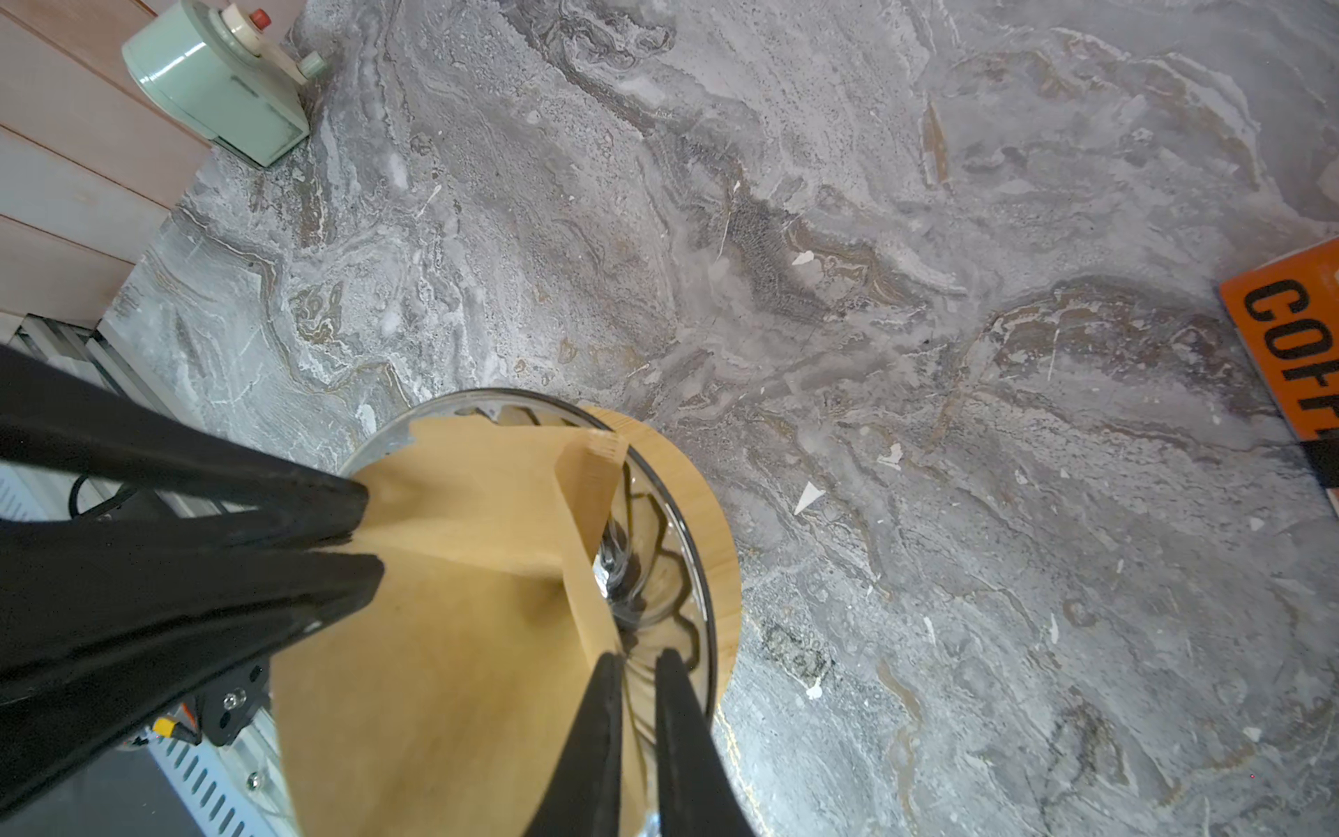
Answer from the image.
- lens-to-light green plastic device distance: 311 millimetres
